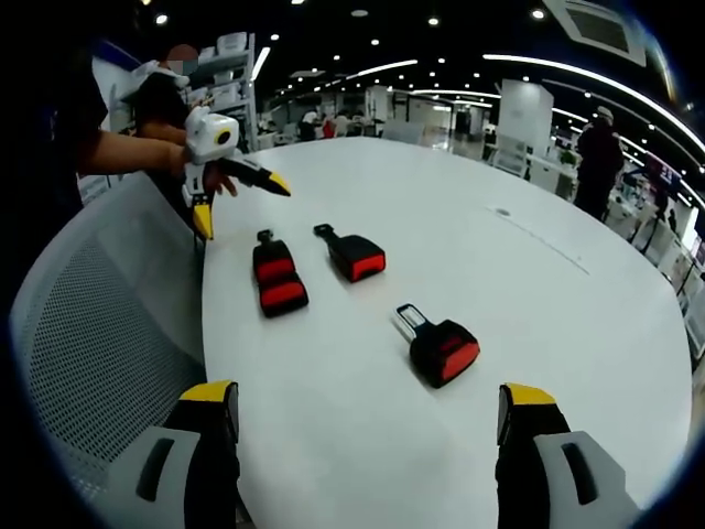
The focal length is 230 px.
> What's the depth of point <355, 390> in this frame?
About 178 millimetres from the camera.
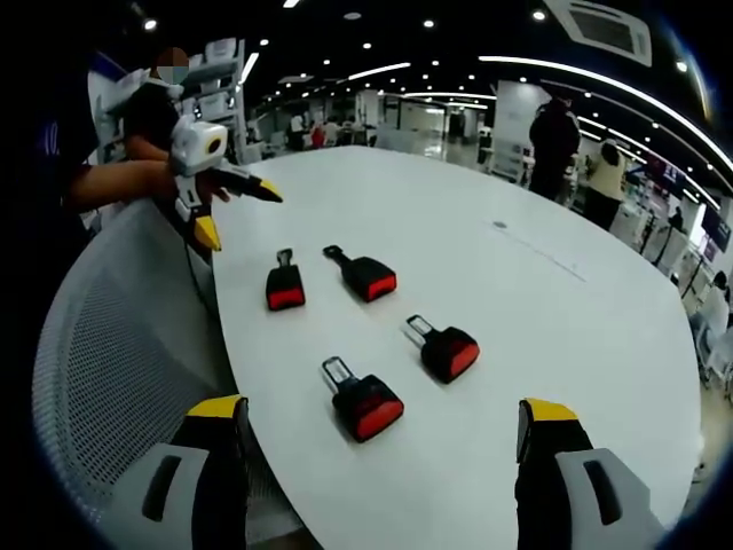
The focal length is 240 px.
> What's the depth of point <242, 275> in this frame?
About 372 millimetres from the camera.
